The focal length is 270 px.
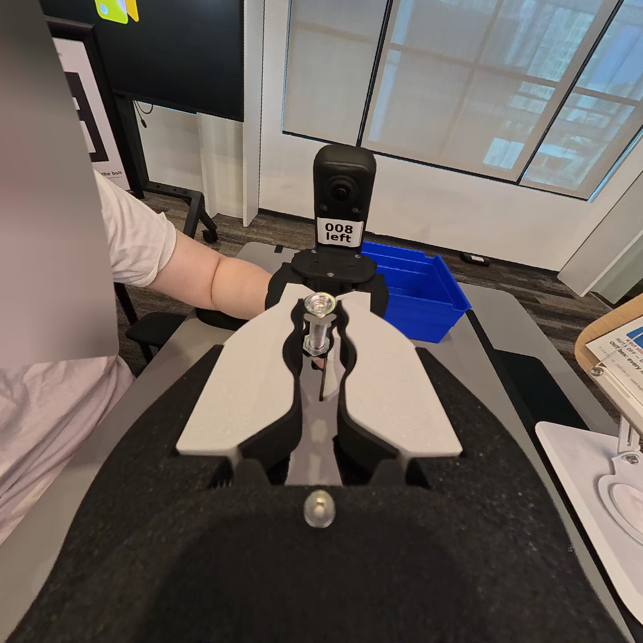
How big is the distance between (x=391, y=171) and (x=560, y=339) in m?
1.992

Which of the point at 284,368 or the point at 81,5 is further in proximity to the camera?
the point at 81,5

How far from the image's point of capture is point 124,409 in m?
0.339

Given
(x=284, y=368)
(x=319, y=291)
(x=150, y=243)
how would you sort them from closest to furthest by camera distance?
(x=284, y=368)
(x=319, y=291)
(x=150, y=243)

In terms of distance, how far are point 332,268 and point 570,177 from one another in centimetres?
348.3

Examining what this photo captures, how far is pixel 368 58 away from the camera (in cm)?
214.2

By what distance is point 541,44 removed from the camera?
6.613 feet

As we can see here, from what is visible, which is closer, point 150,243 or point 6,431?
point 6,431

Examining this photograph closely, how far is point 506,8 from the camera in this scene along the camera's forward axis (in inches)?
75.85

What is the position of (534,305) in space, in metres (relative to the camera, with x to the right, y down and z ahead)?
(1.884, -0.144, 2.388)

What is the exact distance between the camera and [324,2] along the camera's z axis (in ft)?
6.508

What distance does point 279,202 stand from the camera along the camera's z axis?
281.5 centimetres

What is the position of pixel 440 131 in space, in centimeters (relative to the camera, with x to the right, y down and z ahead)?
(105.7, -168.6, 238.8)

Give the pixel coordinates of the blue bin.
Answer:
[417, 299]

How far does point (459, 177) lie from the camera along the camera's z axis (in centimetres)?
253.7

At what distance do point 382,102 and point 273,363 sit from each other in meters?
2.956

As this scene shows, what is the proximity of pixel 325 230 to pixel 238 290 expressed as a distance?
0.734ft

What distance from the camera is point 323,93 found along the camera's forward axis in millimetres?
2296
